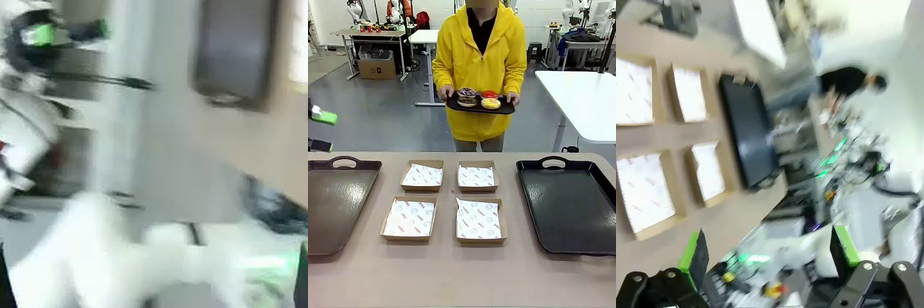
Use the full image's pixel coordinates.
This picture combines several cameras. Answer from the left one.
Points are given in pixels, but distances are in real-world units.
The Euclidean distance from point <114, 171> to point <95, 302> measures 349.7 cm.
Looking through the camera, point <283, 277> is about 94.9 cm away.
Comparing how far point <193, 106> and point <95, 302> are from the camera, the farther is point <193, 106>.
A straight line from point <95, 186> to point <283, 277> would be 345.5 cm long.
